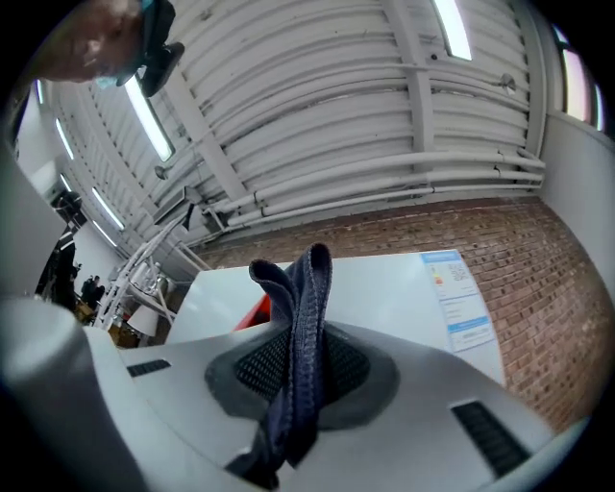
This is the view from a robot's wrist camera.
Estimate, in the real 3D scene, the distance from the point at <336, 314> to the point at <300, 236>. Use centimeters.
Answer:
roughly 116.3 centimeters
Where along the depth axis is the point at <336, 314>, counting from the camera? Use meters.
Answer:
roughly 0.157 meters
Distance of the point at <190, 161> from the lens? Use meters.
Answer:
roughly 1.336 meters
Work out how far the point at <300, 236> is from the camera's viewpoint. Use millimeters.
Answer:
roughly 1302 millimeters
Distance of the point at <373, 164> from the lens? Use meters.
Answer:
roughly 0.910 meters
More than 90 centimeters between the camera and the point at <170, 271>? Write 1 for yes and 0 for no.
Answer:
1
